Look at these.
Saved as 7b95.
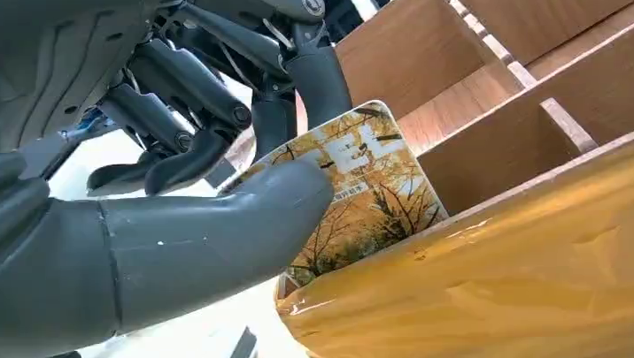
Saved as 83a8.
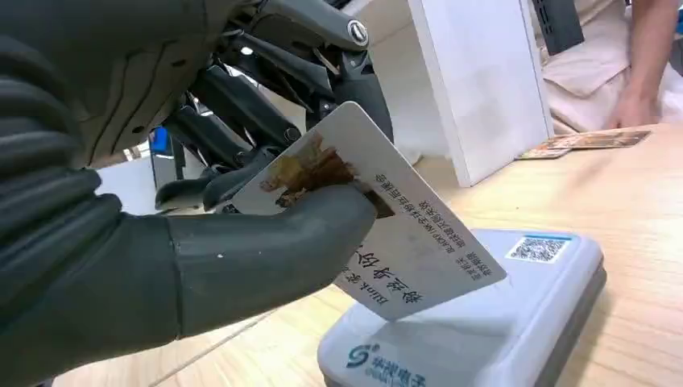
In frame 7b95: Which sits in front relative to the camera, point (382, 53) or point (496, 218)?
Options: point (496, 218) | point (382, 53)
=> point (496, 218)
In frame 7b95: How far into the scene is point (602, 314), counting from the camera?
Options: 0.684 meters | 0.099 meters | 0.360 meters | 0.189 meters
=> 0.099 meters
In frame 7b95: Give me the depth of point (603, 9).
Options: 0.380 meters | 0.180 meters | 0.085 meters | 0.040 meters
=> 0.180 meters
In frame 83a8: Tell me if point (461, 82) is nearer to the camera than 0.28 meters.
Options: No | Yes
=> No
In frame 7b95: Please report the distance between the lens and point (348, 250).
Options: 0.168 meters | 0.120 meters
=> 0.120 meters
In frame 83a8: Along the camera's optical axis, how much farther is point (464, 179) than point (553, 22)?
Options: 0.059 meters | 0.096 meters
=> 0.096 meters
